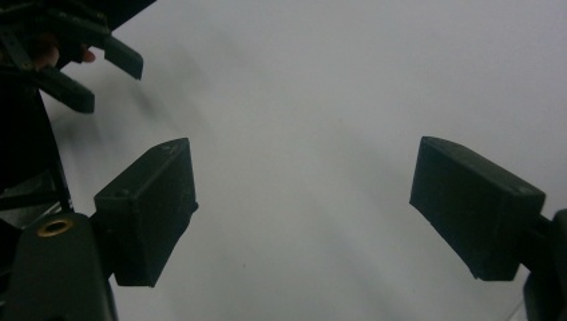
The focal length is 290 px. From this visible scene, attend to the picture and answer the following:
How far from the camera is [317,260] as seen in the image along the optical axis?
196mm

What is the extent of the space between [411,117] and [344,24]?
139 millimetres

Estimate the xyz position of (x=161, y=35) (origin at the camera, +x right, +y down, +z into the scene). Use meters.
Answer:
(-0.174, -0.179, 0.414)

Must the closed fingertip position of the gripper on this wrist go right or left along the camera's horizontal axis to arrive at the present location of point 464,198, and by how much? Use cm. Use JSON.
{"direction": "right", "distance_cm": 4.1}

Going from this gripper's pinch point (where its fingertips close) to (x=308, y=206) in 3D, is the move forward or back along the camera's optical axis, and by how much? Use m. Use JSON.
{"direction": "forward", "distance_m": 0.105}

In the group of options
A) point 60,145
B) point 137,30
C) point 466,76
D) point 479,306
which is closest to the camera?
point 479,306

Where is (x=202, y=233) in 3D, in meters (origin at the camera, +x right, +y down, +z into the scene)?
(-0.065, 0.059, 0.234)

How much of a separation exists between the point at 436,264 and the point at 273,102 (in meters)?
0.19

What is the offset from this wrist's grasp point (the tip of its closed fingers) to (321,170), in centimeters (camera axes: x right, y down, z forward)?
(2.1, 0.2, 11.6)

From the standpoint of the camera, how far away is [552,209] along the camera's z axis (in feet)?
0.56

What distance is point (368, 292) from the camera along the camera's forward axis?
7.00 inches

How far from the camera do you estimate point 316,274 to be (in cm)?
19.2

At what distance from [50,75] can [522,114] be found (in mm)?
348

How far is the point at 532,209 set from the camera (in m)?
0.07

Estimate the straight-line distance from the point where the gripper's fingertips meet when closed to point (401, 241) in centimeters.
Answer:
11.0

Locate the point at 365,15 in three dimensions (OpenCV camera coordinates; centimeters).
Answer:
(8.7, -15.3, 30.5)

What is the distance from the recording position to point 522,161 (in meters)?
0.19

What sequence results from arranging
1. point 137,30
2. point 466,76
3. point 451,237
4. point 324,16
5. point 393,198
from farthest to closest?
point 137,30 > point 324,16 > point 466,76 > point 393,198 > point 451,237

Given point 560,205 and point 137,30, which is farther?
point 137,30

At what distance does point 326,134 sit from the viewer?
244mm

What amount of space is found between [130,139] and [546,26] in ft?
1.31

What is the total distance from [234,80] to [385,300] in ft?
0.82

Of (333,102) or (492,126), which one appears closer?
(492,126)

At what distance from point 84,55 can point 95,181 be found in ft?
0.44

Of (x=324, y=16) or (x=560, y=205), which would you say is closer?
(x=560, y=205)

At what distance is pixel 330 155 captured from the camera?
0.23 meters

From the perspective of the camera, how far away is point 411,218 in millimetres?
192
